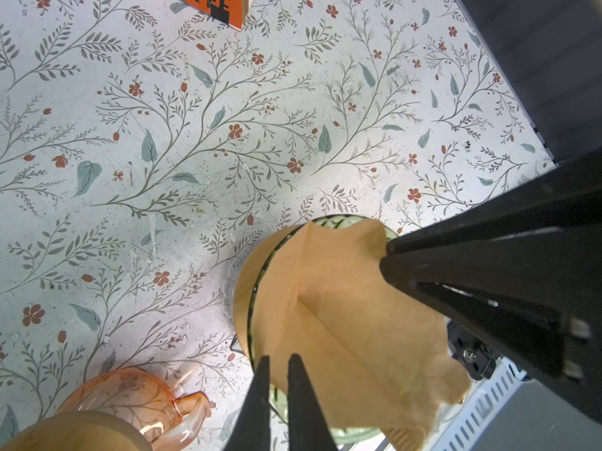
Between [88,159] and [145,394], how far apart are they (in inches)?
8.30

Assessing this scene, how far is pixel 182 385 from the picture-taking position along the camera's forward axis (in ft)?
0.754

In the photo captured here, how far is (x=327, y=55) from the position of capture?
1.073 ft

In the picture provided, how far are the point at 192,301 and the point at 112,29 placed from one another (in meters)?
0.275

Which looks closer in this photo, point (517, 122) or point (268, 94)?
point (268, 94)

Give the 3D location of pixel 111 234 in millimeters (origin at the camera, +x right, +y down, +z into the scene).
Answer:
(-179, 8, 225)

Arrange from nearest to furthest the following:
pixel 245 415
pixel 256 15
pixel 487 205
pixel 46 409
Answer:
pixel 245 415
pixel 487 205
pixel 46 409
pixel 256 15

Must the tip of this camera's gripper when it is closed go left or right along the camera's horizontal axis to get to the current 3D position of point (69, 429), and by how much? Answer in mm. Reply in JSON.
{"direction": "left", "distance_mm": 116}

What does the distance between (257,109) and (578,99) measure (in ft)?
1.684

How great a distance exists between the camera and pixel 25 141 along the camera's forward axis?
0.688 ft

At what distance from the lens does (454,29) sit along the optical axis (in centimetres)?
40.5

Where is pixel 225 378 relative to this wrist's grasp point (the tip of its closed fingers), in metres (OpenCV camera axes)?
(-0.065, 0.090, 0.150)

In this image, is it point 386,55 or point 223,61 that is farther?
point 386,55

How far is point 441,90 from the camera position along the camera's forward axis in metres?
0.381

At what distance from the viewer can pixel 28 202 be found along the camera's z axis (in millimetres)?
205

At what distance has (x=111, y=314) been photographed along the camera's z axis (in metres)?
0.217

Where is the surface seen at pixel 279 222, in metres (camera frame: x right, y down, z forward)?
(-0.025, -0.003, 0.280)

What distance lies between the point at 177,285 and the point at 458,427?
363 millimetres

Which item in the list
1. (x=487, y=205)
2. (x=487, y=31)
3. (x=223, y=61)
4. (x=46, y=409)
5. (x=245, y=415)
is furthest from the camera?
(x=487, y=31)

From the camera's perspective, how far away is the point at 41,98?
0.218 m

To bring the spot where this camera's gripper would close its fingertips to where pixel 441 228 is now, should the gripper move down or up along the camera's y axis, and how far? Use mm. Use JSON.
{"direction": "up", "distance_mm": 50}

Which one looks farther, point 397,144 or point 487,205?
point 397,144

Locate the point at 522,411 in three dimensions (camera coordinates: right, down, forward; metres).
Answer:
(0.285, 0.226, 0.355)

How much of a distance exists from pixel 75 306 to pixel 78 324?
0.57 inches

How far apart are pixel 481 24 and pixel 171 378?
26.83 inches

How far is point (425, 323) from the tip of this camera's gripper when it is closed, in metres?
0.078

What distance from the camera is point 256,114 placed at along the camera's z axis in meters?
0.287
